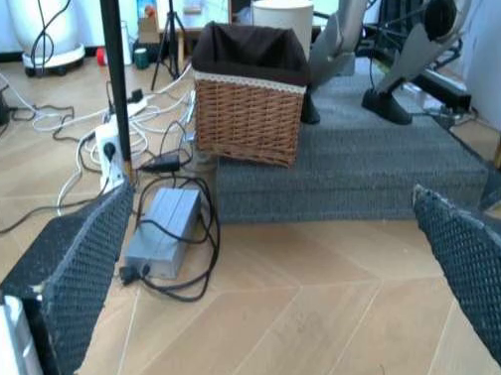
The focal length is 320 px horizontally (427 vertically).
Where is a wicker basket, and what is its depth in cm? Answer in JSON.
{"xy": [248, 117], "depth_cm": 89.6}
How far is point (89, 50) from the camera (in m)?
2.49
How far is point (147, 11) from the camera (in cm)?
224.3
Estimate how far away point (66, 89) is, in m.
1.97
